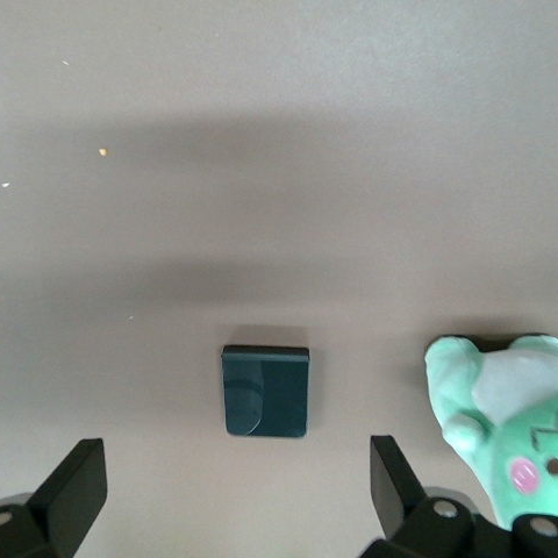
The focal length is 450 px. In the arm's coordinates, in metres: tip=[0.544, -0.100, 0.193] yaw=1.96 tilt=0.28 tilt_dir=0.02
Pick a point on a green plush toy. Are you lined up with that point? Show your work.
Green plush toy: pixel (544, 446)
Going straight down, the gripper lands at: (277, 262)
Offset right in the image ≈ 0.142 m
Offset up in the image ≈ -0.043 m
Image right, in the arm's axes = (cos(yaw), sin(yaw)) = (cos(1.96), sin(1.96)) = (-0.379, 0.925)
Image up, in the arm's axes = (-sin(yaw), cos(yaw)) = (-0.925, -0.379)
Move = offset right × image right + offset up × image up = 0.142 × (-0.379, 0.925) + (-0.043) × (-0.925, -0.379) = (-0.014, 0.148) m
Goal = tip + move = (0.544, -0.100) + (-0.014, 0.148) = (0.530, 0.048) m
Distance to move = √((-0.014)² + 0.148²) = 0.149 m
Lined up (within 0.02 m)? 0.149 ≥ 0.02, so no
